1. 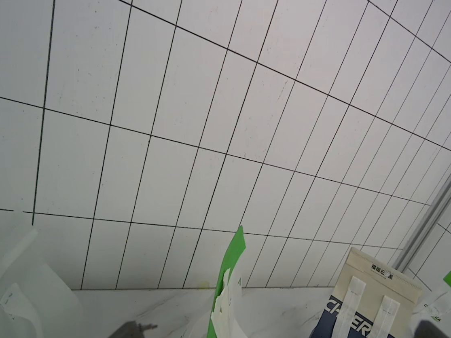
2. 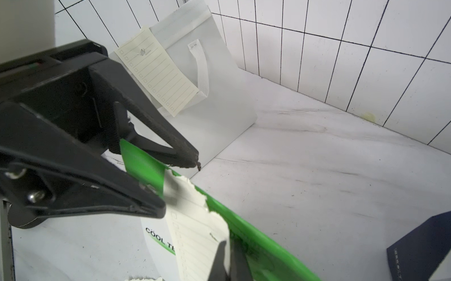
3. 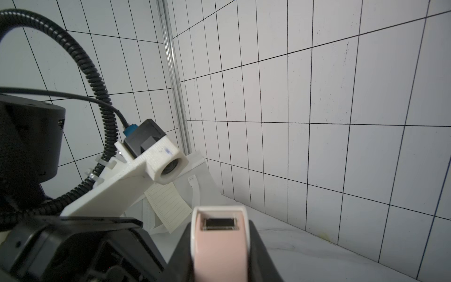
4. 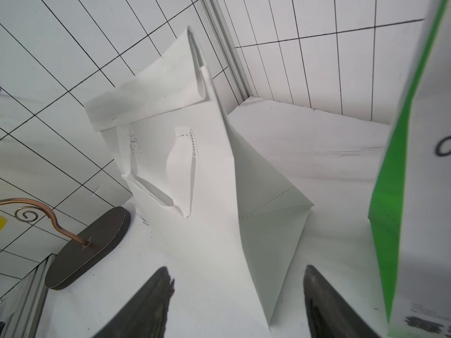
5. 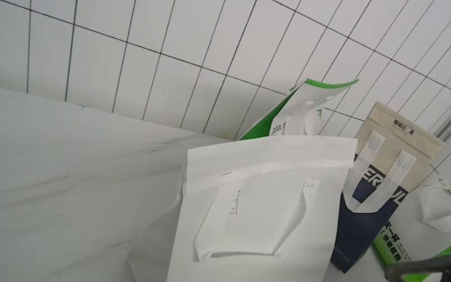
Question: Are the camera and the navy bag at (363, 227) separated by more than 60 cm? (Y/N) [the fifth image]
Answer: N.

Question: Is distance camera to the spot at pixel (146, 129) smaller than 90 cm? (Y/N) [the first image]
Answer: Y.

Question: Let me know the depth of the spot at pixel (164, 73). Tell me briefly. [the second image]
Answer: It's 34.0 cm away.

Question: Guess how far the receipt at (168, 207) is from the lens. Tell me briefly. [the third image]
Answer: The camera is 37.0 cm from the receipt at (168, 207).

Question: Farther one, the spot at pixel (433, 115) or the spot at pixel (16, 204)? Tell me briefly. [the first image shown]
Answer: I'd go with the spot at pixel (433, 115).

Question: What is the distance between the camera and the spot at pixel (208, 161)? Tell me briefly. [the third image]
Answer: That's 71.1 cm.

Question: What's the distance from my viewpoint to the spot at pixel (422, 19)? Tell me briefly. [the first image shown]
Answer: Estimated at 48.2 cm.

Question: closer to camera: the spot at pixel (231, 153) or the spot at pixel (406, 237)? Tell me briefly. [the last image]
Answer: The spot at pixel (231, 153) is closer to the camera.

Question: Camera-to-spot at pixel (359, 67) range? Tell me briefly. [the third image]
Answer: Maybe 31.0 cm.

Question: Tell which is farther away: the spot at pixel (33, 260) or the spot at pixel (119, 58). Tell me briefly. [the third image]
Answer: The spot at pixel (119, 58) is further.

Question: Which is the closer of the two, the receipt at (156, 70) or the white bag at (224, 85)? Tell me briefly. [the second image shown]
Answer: the receipt

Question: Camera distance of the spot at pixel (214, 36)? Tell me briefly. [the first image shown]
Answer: Looks like 43.2 cm.

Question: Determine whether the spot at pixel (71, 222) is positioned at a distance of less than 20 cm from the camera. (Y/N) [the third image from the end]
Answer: Y.

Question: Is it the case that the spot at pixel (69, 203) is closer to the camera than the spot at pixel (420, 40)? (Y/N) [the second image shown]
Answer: Y.

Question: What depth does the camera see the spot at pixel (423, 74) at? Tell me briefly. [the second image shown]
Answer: About 30.4 cm.

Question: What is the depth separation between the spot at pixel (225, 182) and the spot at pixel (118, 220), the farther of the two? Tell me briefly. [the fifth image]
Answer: Approximately 15.5 cm.

